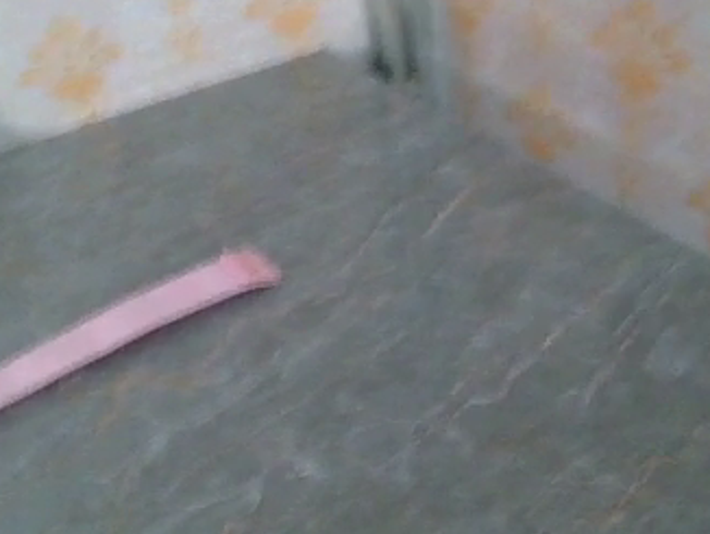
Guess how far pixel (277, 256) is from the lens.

35.5 centimeters

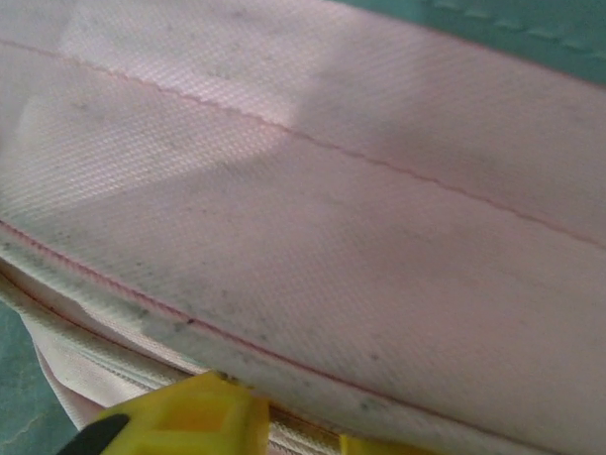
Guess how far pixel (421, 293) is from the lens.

6.1 centimeters

